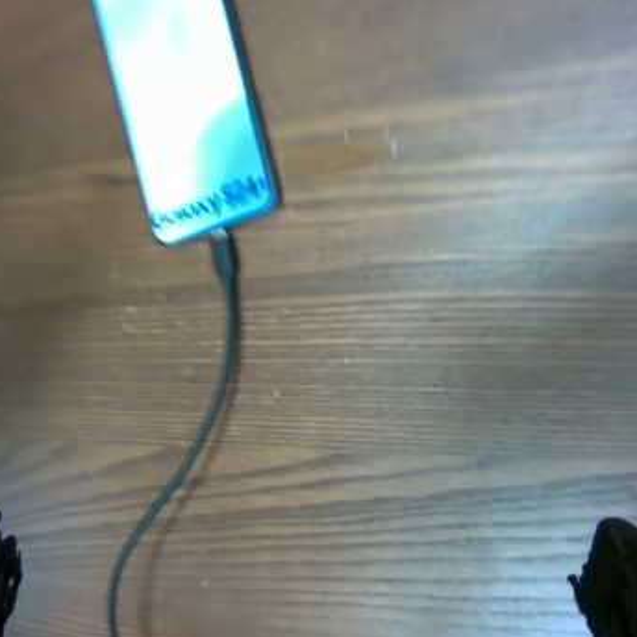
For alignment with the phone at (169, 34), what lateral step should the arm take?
0.071 m to the left
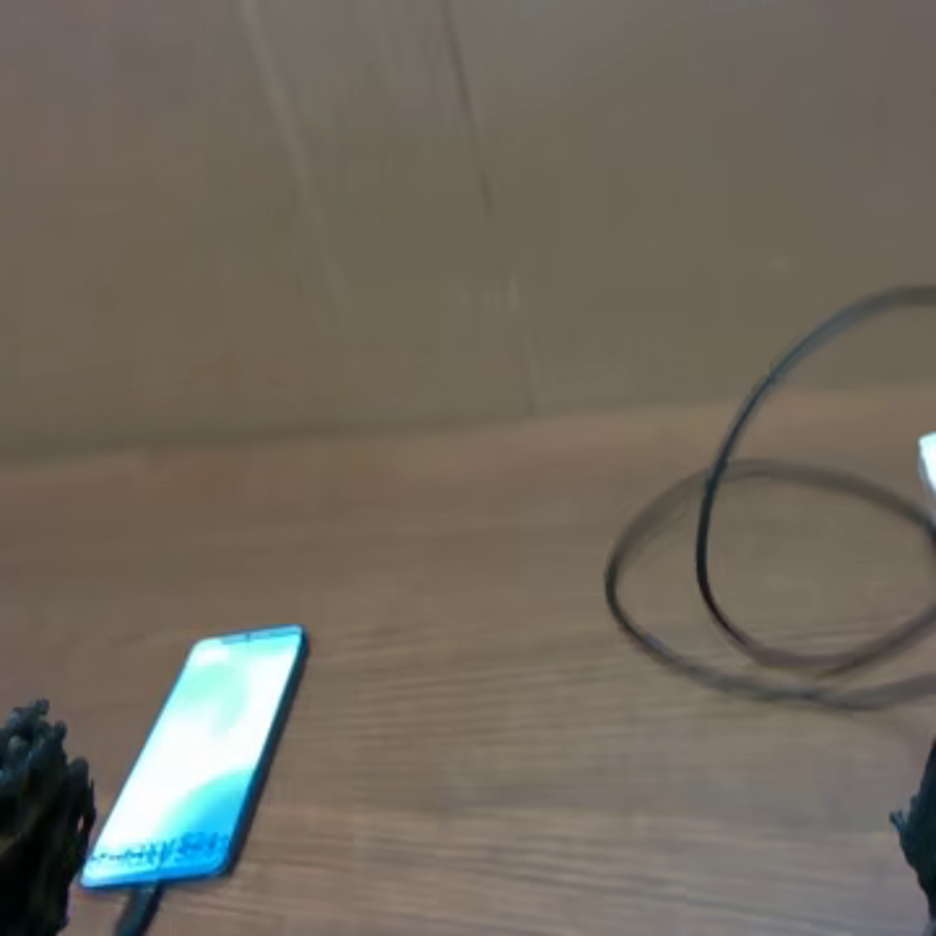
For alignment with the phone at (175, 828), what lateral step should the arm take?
0.160 m to the left
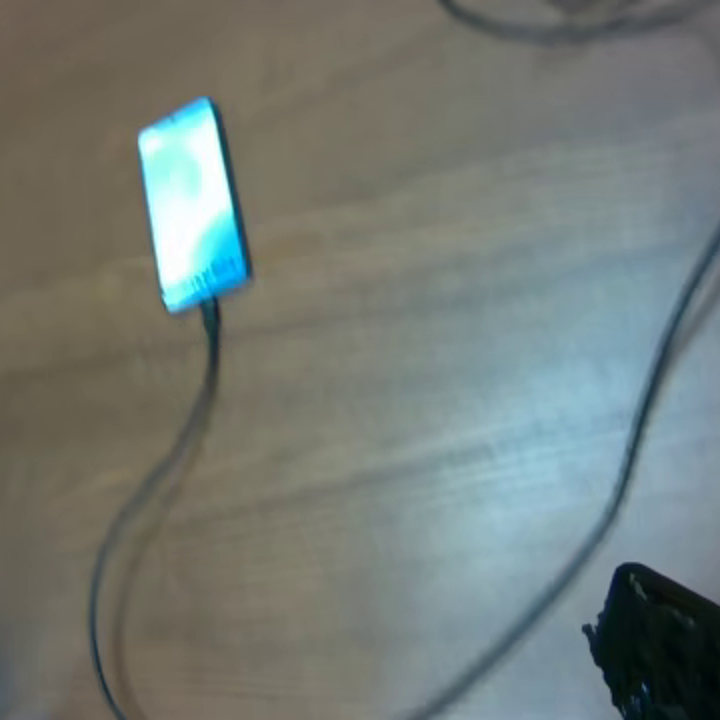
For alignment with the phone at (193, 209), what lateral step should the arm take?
0.078 m to the left
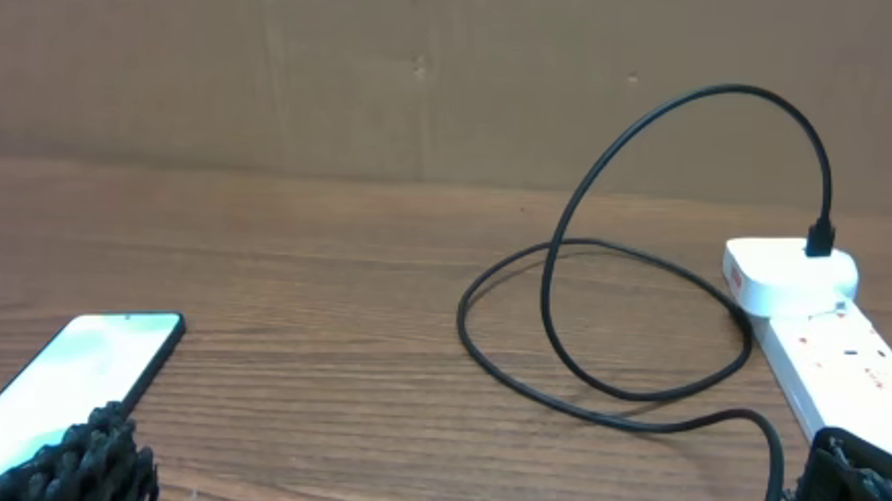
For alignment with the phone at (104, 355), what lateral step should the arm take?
0.229 m to the left
